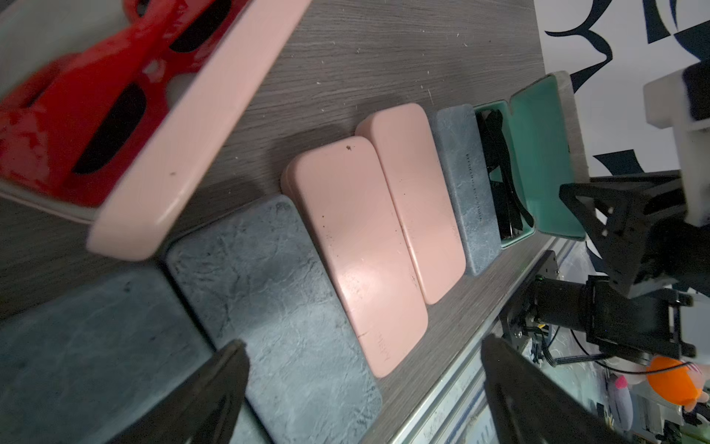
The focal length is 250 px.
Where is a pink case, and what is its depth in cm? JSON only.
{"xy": [334, 182], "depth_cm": 16.2}
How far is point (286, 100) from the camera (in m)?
0.18
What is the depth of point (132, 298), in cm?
10.0
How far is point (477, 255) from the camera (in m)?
0.25
